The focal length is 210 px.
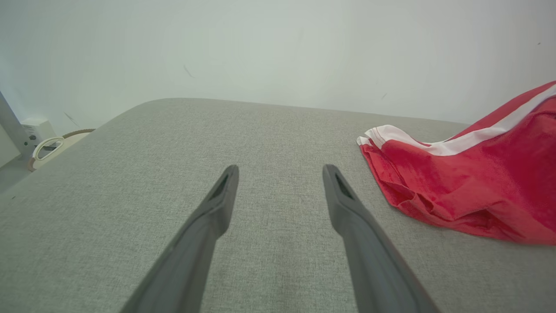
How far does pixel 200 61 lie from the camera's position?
1.852 feet

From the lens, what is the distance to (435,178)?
0.746 feet

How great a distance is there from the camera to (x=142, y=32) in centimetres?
53.7

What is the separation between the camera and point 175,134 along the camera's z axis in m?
0.314

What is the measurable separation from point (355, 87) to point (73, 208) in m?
0.605

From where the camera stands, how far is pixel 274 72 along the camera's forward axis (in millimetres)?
567

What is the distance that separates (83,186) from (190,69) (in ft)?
1.428

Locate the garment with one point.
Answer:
(469, 182)

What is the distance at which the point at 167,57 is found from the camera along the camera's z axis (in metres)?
0.563

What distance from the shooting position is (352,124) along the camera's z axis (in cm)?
37.0

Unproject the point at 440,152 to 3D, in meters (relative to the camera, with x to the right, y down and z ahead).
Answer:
(0.210, 0.004, 0.262)

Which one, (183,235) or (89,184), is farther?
(89,184)

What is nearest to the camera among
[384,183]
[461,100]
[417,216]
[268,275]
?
[268,275]

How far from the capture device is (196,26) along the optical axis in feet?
1.716

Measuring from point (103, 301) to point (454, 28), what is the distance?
77.3 centimetres

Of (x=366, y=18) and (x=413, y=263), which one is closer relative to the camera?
(x=413, y=263)

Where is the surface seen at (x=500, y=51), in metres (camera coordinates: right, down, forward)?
(0.578, -0.253, 0.504)

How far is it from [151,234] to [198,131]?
0.551 feet
